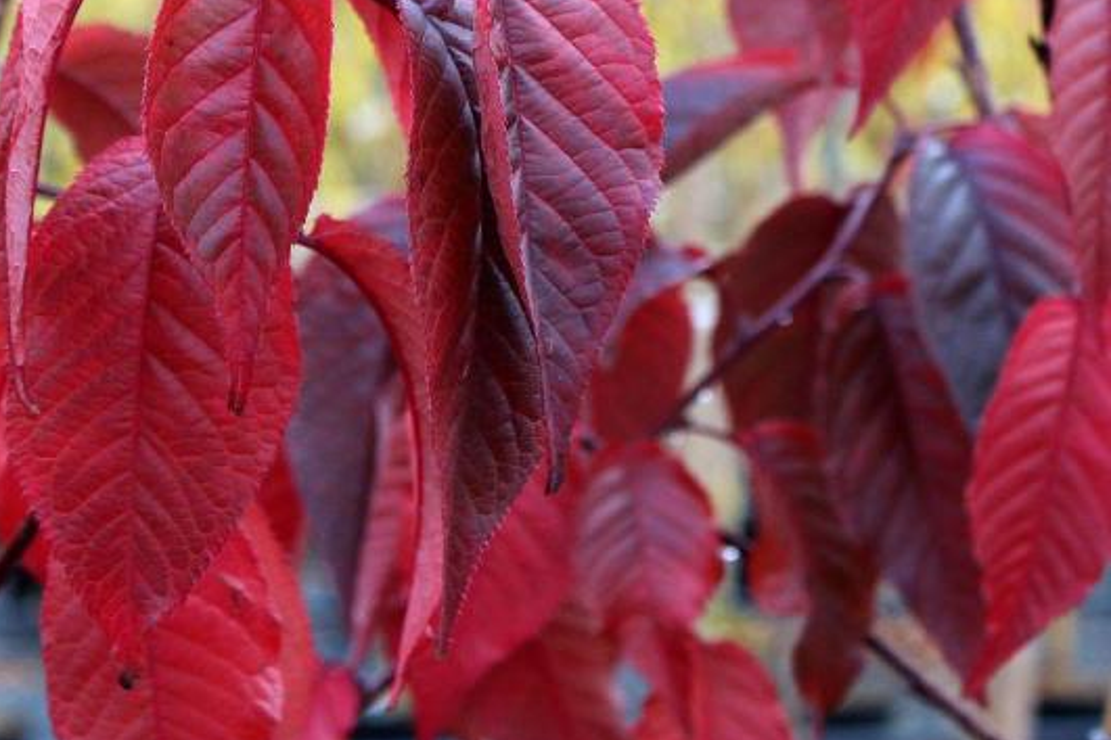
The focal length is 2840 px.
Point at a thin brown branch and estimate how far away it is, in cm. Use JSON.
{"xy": [800, 287], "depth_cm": 58.8}
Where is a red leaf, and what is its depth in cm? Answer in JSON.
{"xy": [461, 287], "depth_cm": 39.7}
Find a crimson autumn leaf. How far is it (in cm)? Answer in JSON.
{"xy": [559, 113], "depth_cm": 40.3}
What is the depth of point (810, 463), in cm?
58.1
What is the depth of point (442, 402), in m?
0.393
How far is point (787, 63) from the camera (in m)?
0.593
